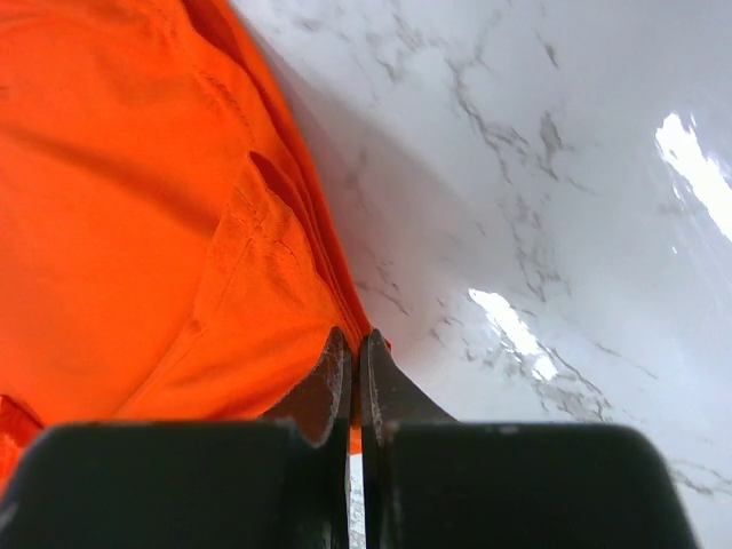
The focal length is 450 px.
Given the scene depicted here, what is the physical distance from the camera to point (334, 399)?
0.09 meters

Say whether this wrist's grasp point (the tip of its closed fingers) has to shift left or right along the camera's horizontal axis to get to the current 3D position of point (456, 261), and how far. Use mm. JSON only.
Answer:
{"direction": "right", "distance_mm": 35}

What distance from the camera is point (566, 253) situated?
0.468 ft

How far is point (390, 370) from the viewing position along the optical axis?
0.10 m

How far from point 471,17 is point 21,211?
0.26m

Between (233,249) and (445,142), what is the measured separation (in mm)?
102

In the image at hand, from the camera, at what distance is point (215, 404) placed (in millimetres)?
228

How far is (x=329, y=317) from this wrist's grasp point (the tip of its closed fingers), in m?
0.03

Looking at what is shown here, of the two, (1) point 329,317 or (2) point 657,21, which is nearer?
(2) point 657,21

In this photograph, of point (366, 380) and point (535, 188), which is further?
point (535, 188)

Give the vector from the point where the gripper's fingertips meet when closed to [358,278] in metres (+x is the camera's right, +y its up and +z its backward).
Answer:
(0.000, 0.020, -0.033)

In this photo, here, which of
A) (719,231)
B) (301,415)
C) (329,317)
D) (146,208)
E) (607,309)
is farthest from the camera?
(146,208)

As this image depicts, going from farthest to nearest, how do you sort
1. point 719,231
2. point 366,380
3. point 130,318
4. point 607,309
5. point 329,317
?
point 130,318 > point 329,317 > point 607,309 > point 719,231 > point 366,380

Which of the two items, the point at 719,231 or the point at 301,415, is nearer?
the point at 301,415

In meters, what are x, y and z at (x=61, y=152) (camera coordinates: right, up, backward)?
(-0.152, 0.062, -0.222)

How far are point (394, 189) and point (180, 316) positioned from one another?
141 mm

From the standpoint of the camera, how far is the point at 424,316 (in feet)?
0.57

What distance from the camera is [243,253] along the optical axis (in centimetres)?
19.3

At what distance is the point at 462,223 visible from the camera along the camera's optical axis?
15.4 centimetres

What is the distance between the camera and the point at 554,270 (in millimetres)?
147

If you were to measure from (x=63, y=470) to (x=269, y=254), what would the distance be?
0.16 m

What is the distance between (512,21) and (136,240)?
0.642 ft

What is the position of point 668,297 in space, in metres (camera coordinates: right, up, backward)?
(0.093, -0.007, -0.135)

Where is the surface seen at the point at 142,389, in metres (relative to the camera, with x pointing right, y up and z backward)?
(-0.134, -0.069, -0.268)

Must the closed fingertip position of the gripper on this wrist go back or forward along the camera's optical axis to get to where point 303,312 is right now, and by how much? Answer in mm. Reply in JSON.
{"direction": "forward", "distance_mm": 40}

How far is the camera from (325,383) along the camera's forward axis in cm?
9.5

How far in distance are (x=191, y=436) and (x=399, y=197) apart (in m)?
0.14
